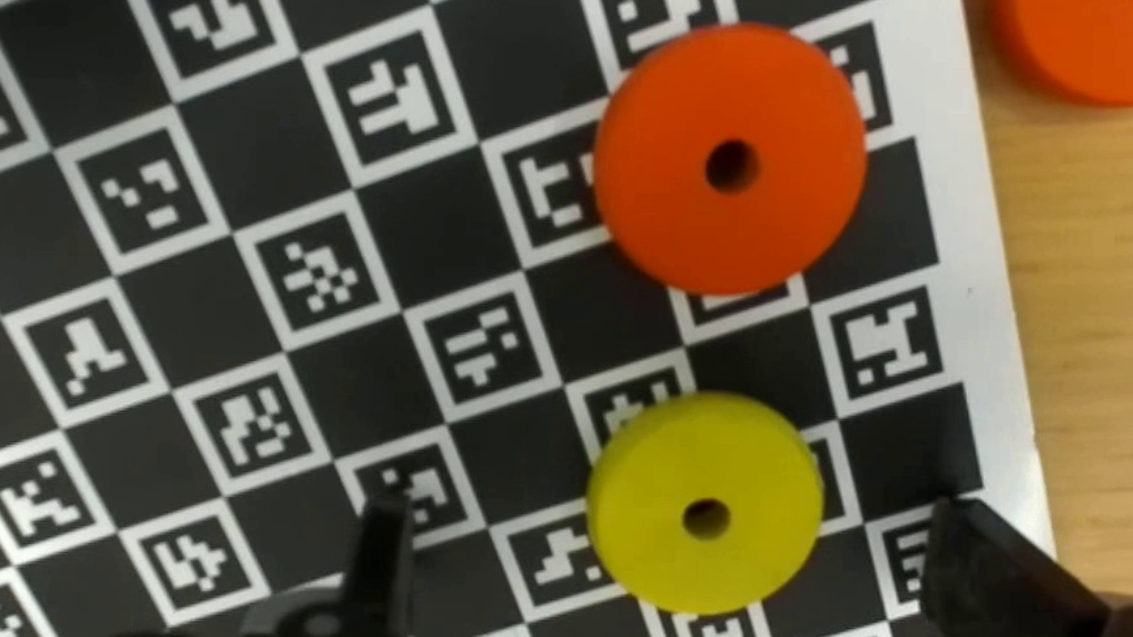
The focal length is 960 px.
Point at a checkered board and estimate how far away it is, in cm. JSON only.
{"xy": [211, 302], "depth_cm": 15.0}
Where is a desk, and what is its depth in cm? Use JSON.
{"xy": [1102, 262], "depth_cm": 15.2}
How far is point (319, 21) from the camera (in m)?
0.14
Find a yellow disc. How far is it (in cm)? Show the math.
Position in the image: (696, 459)
Opposite edges: (586, 503), (824, 503)
Apparent size = 824 - 586 = 238 px
Real size ≈ 3.7 cm
Depth = focal length × real size / apparent size = 960 × 3.7 / 238 = 14.9 cm
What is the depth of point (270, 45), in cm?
13.7
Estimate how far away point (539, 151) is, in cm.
14.2
